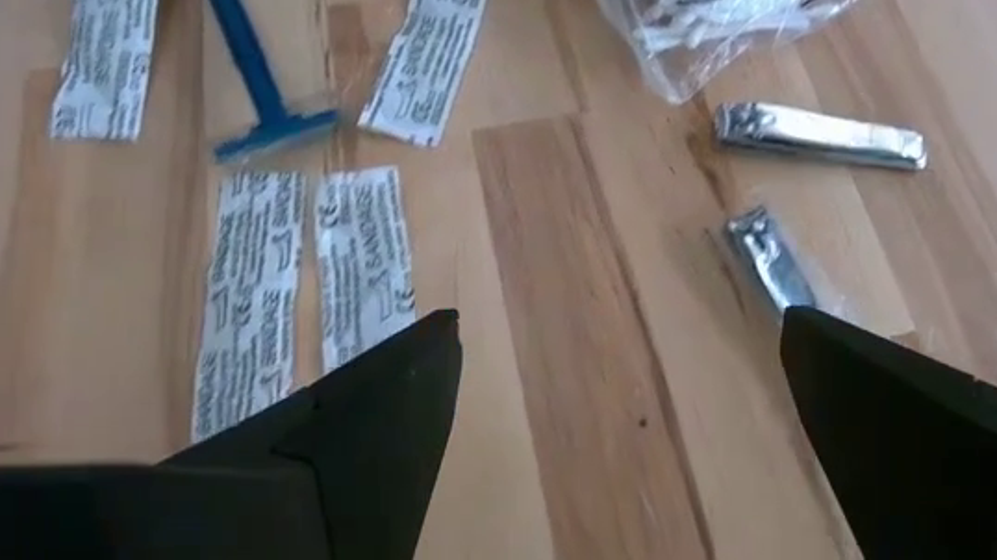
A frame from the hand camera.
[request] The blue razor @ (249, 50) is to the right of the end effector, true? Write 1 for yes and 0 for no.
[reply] 0
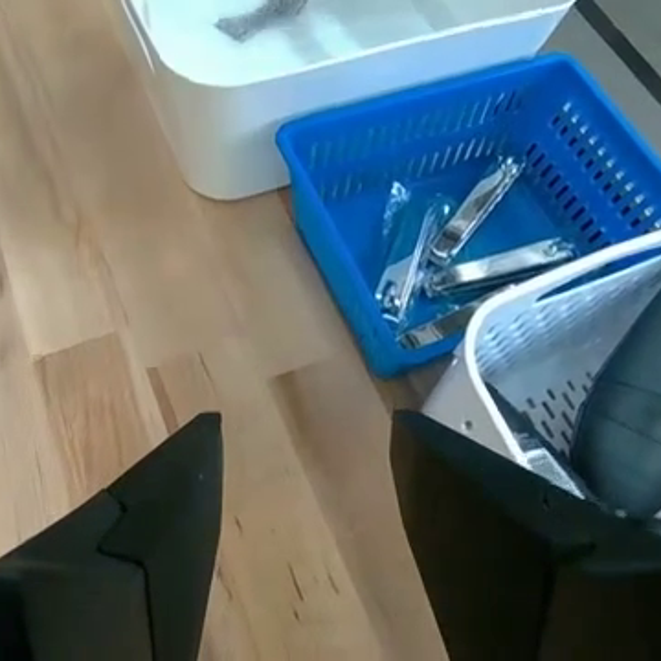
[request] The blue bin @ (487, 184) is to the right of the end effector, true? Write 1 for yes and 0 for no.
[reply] 1
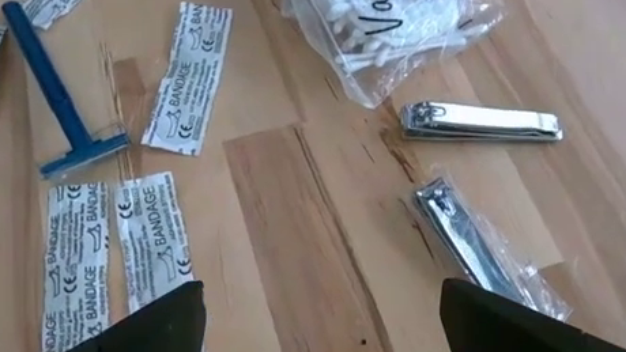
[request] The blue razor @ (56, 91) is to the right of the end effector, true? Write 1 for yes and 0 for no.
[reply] 0
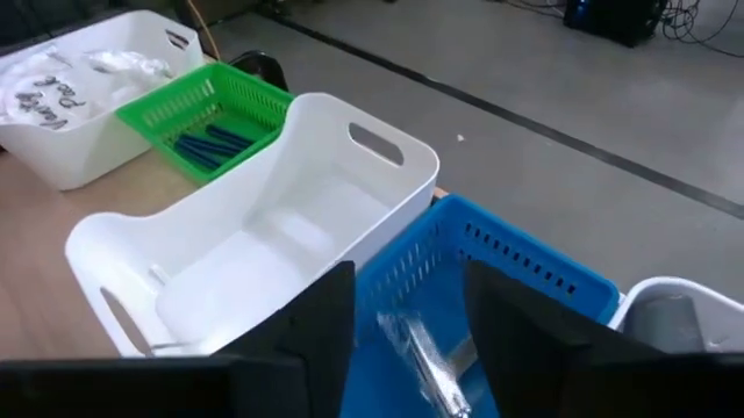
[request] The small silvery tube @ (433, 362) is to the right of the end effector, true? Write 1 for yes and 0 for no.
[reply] 1
